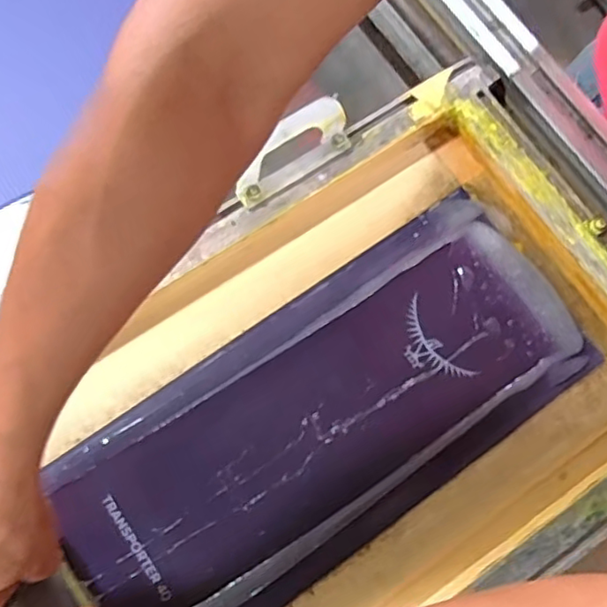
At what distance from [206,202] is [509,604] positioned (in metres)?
0.243

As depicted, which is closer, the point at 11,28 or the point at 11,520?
the point at 11,520

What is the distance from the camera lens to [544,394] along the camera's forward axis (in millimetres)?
565

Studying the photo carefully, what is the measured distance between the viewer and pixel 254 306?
56.1 cm

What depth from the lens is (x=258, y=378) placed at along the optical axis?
0.540 metres

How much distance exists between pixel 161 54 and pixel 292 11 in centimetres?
5.6

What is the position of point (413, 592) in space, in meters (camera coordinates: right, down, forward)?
(0.090, 0.243, 0.497)

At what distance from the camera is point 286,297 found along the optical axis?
567 millimetres

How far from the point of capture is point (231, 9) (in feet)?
0.822

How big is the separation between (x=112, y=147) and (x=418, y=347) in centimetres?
37.4

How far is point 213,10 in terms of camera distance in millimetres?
251

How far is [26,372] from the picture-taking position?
295mm

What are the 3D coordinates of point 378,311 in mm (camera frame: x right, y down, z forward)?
(67, 11, 574)

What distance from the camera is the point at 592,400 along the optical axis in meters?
0.568

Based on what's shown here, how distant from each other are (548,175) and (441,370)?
0.215 metres

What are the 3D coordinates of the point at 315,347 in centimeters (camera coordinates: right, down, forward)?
(0.9, 4.3, 55.7)

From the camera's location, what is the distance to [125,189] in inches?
10.77

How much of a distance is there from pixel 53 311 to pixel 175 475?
26.9cm

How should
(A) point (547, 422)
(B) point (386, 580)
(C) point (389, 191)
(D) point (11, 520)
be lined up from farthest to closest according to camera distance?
1. (C) point (389, 191)
2. (A) point (547, 422)
3. (B) point (386, 580)
4. (D) point (11, 520)

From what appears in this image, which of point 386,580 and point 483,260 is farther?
point 483,260

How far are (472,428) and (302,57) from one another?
381mm

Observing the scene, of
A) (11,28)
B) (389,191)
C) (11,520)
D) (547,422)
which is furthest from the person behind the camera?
(11,28)

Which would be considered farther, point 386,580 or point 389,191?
point 389,191
